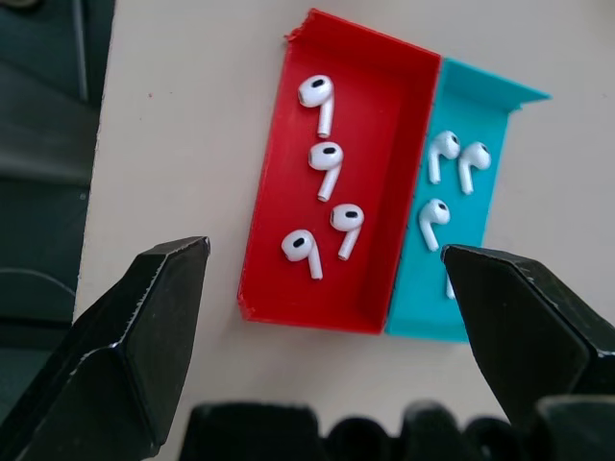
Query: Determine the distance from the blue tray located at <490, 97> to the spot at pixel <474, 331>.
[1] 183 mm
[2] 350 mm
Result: [1] 183 mm
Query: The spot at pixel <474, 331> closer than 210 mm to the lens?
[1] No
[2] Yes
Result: [2] Yes
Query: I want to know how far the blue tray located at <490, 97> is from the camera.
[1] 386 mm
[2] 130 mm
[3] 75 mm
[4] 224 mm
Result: [4] 224 mm
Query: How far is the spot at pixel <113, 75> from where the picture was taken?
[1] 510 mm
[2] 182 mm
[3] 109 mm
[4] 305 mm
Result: [2] 182 mm
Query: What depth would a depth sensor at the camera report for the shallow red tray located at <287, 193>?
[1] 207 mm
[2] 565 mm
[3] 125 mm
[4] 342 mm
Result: [1] 207 mm
